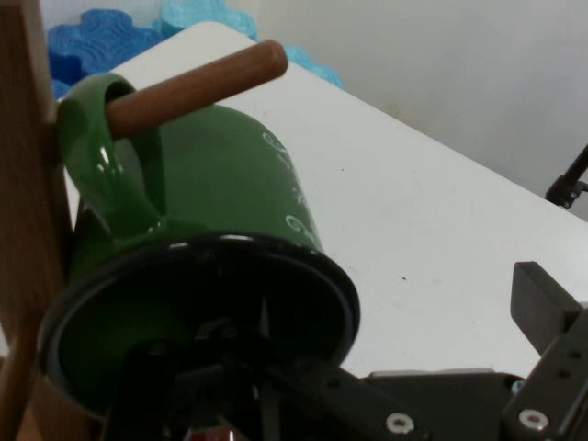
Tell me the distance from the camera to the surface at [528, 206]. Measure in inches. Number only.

23.9

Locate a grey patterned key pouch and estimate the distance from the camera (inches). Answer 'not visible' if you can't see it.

not visible

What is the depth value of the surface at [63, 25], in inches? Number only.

24.8

